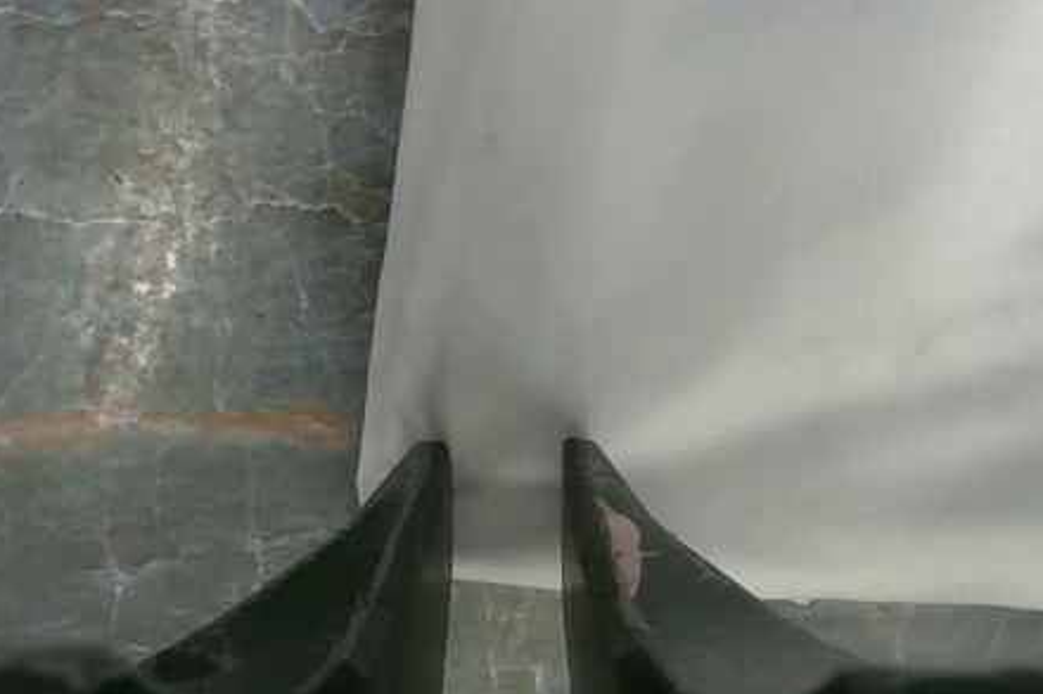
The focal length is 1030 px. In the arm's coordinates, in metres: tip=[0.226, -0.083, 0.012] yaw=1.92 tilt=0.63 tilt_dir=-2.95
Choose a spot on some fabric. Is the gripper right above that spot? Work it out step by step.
Fabric: at (946, 211)
Where the gripper would land: (498, 460)
Error right in the picture ≈ 0.062 m
Error up in the picture ≈ 0.037 m
Picture right, in the arm's axes = (cos(yaw), sin(yaw)) = (cos(1.92), sin(1.92)) = (-0.342, 0.940)
Picture up, in the arm's axes = (-sin(yaw), cos(yaw)) = (-0.940, -0.342)
Move = error right × picture right + error up × picture up = 0.062 × (-0.342, 0.940) + 0.037 × (-0.940, -0.342) = (-0.056, 0.046) m
New position = tip + move = (0.226, -0.083) + (-0.056, 0.046) = (0.170, -0.037) m
Distance to move = √((-0.056)² + 0.046²) = 0.072 m
Lined up (within 0.02 m)? 0.072 ≥ 0.02, so no
